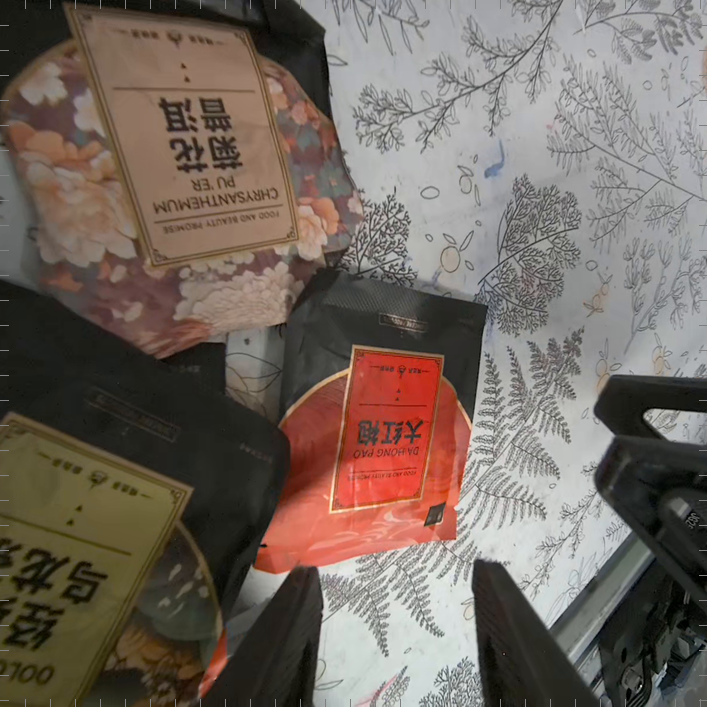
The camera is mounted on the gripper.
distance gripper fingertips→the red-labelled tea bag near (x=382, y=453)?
The red-labelled tea bag near (x=382, y=453) lies roughly 4.2 cm from the fingertips.
